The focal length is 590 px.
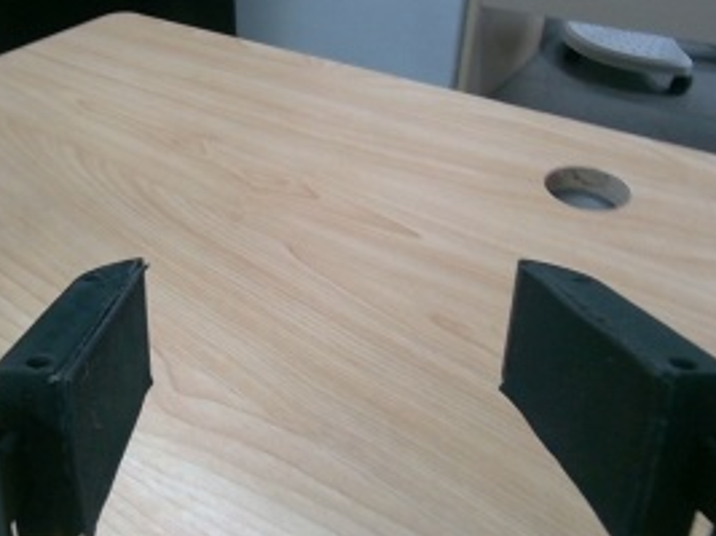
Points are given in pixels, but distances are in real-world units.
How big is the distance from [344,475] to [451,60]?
1.51 m

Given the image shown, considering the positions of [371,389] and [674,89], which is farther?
[674,89]

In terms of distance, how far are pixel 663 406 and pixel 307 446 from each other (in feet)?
0.61

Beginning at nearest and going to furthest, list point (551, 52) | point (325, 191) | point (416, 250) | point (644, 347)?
point (644, 347) → point (416, 250) → point (325, 191) → point (551, 52)

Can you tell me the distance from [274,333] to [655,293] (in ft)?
0.63

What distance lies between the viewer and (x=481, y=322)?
0.965 ft

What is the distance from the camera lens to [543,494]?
9.07 inches

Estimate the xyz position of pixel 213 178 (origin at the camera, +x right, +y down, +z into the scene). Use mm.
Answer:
(-98, -61, 383)

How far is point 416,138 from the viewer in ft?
1.40

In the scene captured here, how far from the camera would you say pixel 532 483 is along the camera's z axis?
0.767 ft

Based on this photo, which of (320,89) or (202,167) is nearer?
(202,167)

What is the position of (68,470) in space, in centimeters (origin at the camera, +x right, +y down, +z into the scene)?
(-3.5, 2.4, 6.6)

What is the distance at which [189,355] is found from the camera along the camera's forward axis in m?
0.27

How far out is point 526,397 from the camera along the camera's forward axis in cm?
10.0

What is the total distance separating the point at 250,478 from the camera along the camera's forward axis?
227 millimetres

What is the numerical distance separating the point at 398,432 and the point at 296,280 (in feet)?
0.34

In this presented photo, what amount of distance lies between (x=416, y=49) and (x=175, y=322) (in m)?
1.48

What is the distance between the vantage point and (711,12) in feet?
4.10

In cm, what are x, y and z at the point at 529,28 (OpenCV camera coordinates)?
(51.6, -73.4, 185.0)

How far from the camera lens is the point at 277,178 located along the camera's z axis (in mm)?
385

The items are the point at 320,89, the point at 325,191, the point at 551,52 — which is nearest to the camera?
the point at 325,191

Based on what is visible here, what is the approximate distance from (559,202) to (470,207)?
5.4 centimetres
